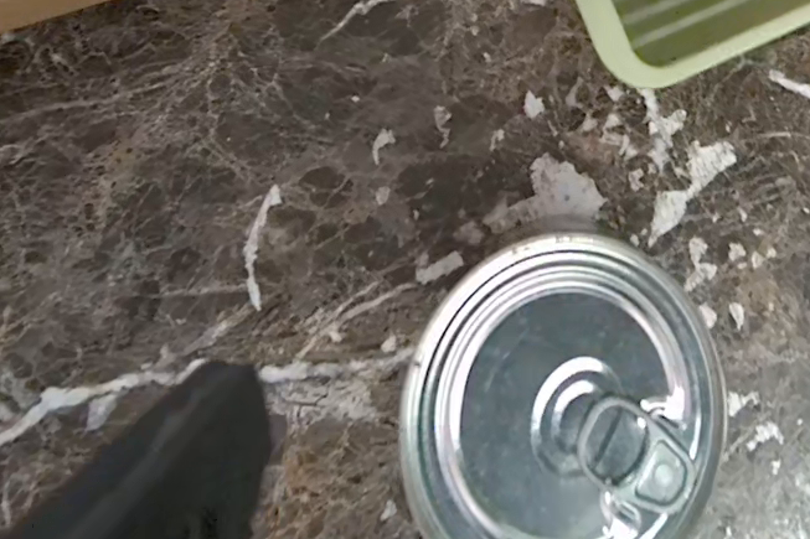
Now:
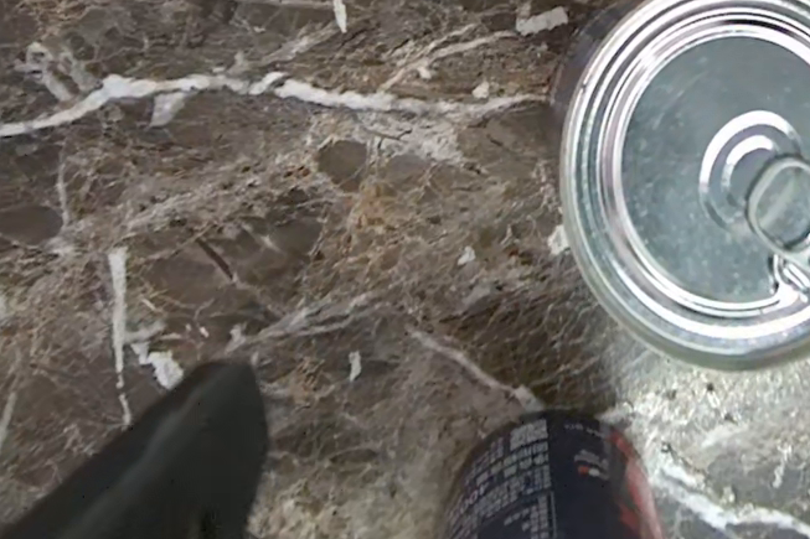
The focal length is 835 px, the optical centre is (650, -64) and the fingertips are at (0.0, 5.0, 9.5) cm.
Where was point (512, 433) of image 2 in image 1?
out of view
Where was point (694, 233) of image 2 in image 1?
[530, 483]
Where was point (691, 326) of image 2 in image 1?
out of view
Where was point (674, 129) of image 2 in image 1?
[503, 389]
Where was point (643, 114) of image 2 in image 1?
[475, 380]
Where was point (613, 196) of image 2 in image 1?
[453, 462]
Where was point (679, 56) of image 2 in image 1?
[502, 321]
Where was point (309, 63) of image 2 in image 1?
[228, 346]
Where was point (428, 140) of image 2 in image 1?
[343, 401]
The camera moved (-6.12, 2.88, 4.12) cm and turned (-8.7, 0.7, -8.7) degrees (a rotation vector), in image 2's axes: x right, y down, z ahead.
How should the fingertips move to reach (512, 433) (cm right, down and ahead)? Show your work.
Match in image 1: out of view, so can't triangulate
Depth: about 27.3 cm
Right of the camera: about -4.5 cm
Down from the camera: about 15.2 cm
From the fingertips = (right, down, depth) - fingertips = (-4.5, 15.2, 27.3) - (0.0, 5.0, 9.5) = (-4.5, 10.2, 17.8) cm
Between the fingers? no
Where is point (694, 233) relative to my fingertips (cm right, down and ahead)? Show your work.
Match in image 1: (530, 483)
Lens distortion: small
Without the rotation = (530, 483) rotated by (8.7, -0.7, 8.7) degrees = (463, 296)
Shift in x = 463 - 694 = -231 px
Pixels from centre = 463 - 650 = -187 px
Depth = (focal length * move right - pixels from centre * move ahead) / shift = (835 * (-6.12) - (-187) * 4.12) / (-231) = (-5110.2 - (-770.44)) / (-231) = -4339.76 / (-231) = 18.8 cm
Right of the camera: about 1.0 cm
Down from the camera: about 6.3 cm
From the fingertips = (right, down, depth) - fingertips = (1.0, 6.3, 18.8) - (0.0, 5.0, 9.5) = (1.0, 1.3, 9.3) cm
Between the fingers? no
